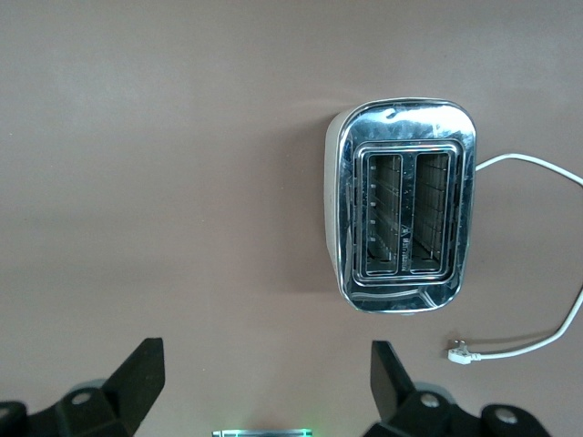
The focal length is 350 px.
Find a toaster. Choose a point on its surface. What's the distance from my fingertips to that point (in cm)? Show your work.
Where the fingertips would meet: pixel (270, 348), depth ≈ 16.4 cm
Toaster: pixel (405, 205), depth ≈ 39.5 cm
Ahead = object depth − fingertip depth = 39.5 − 16.4 = 23.1 cm
Right of the fingertips ≈ 13.6 cm
Down from the fingertips ≈ -7.6 cm
Distance = √(ahead² + right² + down²) = √(23.1² + 13.6² + (-7.6)²) = 27.9 cm
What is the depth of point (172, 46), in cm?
51.2
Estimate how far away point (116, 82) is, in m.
0.524
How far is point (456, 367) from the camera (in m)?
0.657
